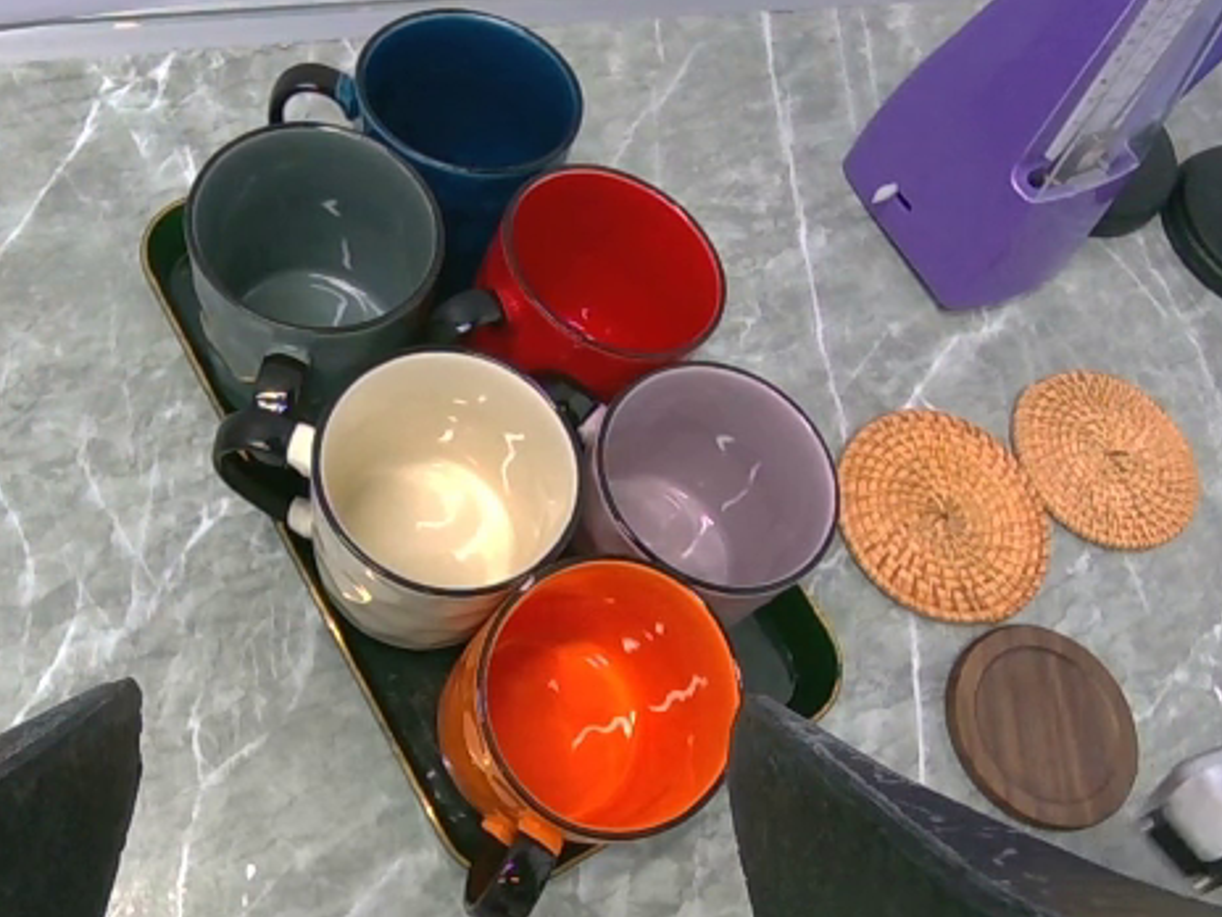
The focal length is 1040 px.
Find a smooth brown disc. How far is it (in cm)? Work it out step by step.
Pixel: (1036, 710)
Edges: (994, 631), (1090, 824)
Size in the image = sqrt((1090 - 994)^2 + (824 - 631)^2) = 216 px
Physical size: about 8.9 cm
Distance from the camera = focal length * physical size / size in the image = 1040 * 8.9 / 216 = 42.9 cm
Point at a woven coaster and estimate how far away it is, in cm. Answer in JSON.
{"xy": [941, 517], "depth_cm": 47.1}
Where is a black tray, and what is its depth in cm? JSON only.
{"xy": [788, 652], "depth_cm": 43.1}
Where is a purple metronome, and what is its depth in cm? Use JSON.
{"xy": [999, 151], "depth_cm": 46.5}
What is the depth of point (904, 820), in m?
0.095
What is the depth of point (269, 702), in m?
0.390
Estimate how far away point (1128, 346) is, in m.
0.538
